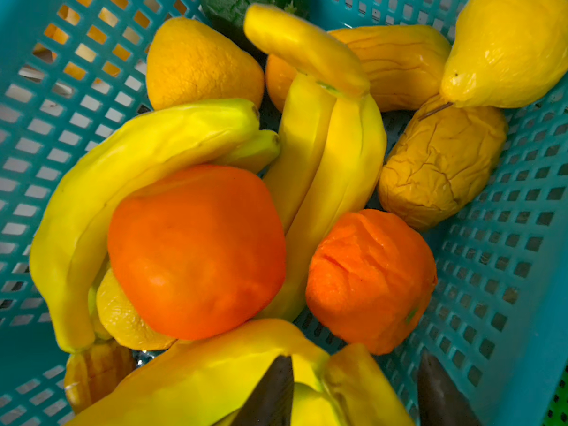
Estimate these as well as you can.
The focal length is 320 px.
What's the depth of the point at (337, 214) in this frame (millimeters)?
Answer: 177 mm
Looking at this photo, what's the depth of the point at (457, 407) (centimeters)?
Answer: 6.7 cm
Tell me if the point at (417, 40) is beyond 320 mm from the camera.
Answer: no
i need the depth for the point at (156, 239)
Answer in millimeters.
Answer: 140 mm
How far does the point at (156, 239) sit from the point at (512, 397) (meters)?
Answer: 0.139 m
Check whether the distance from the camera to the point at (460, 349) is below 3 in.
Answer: no
